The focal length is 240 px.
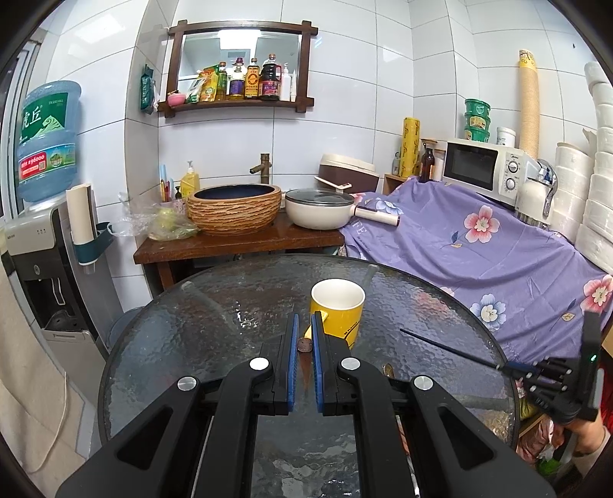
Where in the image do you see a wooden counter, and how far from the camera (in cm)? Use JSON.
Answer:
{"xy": [238, 241], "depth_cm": 78.7}

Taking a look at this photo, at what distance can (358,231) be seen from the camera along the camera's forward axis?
91.1 cm

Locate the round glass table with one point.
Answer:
(184, 330)

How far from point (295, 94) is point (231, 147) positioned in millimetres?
413

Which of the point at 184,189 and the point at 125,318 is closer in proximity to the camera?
the point at 125,318

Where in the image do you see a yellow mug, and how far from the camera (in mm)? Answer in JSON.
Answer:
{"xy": [337, 307], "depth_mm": 330}

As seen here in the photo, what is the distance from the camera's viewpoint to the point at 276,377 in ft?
0.222

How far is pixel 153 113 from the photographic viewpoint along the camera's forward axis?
0.752 m

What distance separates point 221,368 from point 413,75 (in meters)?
1.774

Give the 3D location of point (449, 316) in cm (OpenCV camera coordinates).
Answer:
(32.7, 13.5, 45.6)

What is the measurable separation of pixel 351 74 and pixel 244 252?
1132mm

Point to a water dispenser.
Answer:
[35,245]

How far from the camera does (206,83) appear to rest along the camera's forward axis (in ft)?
2.548

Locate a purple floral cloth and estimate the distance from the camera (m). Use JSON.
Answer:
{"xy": [479, 249], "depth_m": 0.710}

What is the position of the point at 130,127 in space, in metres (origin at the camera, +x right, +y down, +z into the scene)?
(-0.630, -0.466, 0.565)

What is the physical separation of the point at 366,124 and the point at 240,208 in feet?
3.043

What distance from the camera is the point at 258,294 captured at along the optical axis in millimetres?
525

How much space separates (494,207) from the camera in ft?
2.270

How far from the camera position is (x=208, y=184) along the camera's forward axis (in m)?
1.073

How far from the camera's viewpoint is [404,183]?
3.766 feet

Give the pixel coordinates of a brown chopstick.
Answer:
(305, 346)

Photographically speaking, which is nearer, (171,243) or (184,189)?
(171,243)

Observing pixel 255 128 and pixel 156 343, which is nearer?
pixel 156 343
